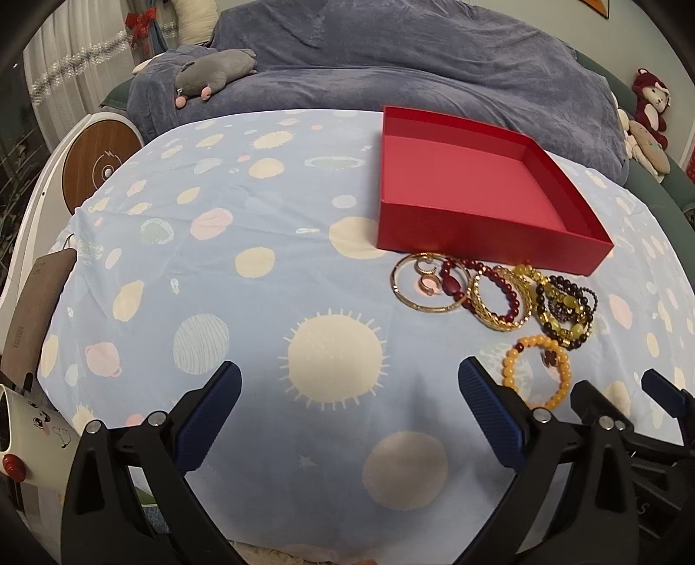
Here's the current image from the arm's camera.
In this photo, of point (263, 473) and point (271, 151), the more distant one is point (271, 151).
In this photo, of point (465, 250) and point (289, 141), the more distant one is point (289, 141).
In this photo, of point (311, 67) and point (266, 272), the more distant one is point (311, 67).
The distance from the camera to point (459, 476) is 4.6 in.
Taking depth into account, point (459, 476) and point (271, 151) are 15.9 in apart.
